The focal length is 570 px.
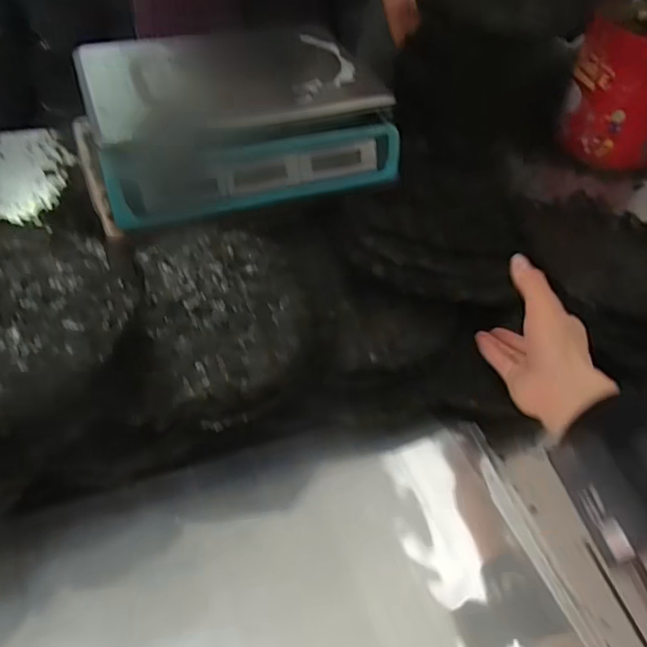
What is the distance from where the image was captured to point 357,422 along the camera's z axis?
49.0cm

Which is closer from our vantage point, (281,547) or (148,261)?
(281,547)

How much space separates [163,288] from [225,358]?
0.099m

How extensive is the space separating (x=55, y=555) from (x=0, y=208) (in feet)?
1.612

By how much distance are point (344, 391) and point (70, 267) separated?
0.238 m

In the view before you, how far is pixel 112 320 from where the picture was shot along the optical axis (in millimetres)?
397

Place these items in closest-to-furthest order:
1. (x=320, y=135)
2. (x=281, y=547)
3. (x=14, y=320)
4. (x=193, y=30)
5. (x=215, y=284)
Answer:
(x=14, y=320) → (x=281, y=547) → (x=215, y=284) → (x=320, y=135) → (x=193, y=30)

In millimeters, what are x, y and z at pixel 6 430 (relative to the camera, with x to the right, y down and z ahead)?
(-189, 64, 340)

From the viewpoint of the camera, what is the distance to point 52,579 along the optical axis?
426 mm

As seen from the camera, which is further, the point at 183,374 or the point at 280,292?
the point at 280,292

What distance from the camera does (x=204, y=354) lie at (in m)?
0.445

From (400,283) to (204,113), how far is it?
0.975 ft

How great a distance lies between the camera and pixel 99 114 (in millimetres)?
603

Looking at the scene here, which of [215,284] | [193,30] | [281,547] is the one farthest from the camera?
[193,30]

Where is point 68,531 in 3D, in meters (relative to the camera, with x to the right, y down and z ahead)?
(-0.200, 0.163, 0.447)

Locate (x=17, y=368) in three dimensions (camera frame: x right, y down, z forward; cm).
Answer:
(-19.7, 2.9, 36.7)

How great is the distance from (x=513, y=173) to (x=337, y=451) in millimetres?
541

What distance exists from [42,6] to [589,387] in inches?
61.58

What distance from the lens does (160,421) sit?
422mm

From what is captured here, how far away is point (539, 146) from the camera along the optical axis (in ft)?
2.943

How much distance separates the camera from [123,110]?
60.9cm

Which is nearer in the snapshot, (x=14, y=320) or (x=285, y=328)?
(x=14, y=320)

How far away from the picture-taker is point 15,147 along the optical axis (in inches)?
32.95
